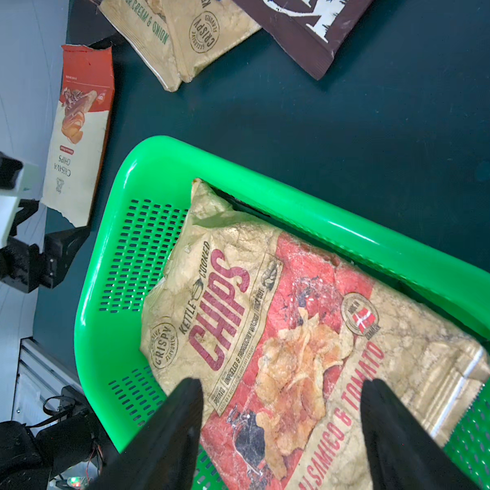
Input: If someone blew on the green basket at pixel (341, 229) from the side facing away from the middle of the photo, which way would it drift in the image, right or left?
Output: left
Input: In a top-bottom mirrored copy of this photo, which side shows the green basket at pixel (341, 229), right or left?
Output: right
